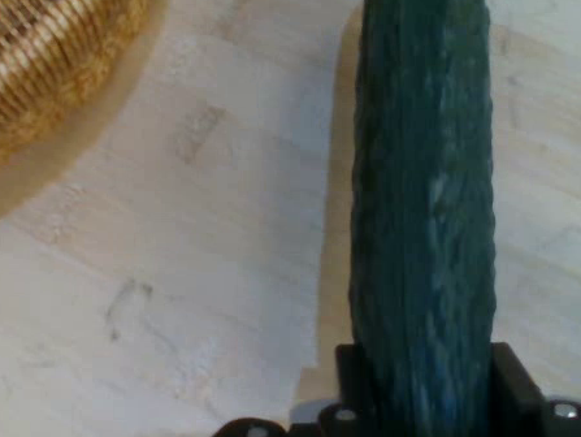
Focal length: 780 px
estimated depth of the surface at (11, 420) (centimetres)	24
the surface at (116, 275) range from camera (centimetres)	26
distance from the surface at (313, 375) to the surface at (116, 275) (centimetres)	7
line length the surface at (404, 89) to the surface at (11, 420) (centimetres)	16
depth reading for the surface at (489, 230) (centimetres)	18
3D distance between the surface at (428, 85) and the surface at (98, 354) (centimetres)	14
